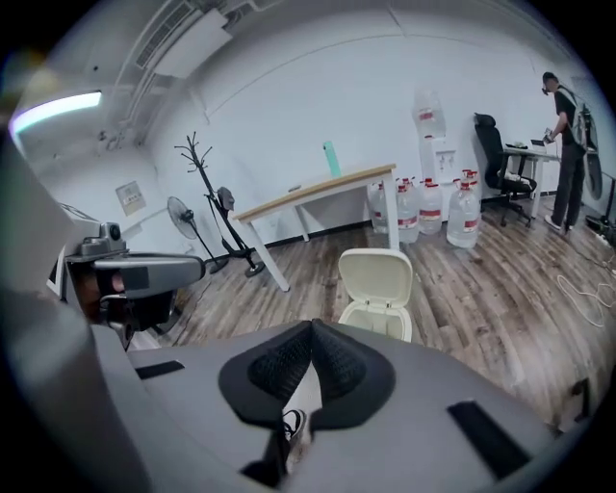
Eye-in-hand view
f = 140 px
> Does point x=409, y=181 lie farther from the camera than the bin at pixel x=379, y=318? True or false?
true
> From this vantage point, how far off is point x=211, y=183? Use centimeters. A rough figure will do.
213 cm
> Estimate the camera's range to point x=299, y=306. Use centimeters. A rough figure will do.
120 cm
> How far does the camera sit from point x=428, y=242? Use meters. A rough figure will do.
1.26 m
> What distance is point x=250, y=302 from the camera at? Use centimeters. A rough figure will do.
146 cm
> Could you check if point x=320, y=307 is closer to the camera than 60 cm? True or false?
false
